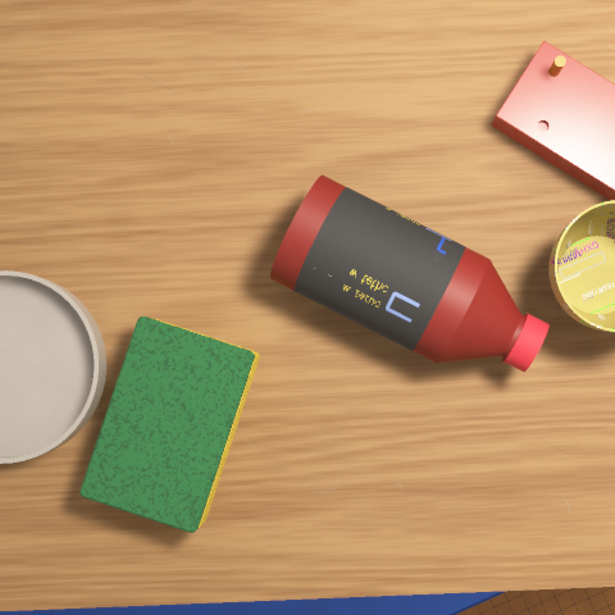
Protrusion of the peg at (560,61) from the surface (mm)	20
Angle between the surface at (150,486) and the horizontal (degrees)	0
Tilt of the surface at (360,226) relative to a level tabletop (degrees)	25
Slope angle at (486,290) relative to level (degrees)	42
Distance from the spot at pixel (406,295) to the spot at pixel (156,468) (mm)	169
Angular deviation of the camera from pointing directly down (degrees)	5
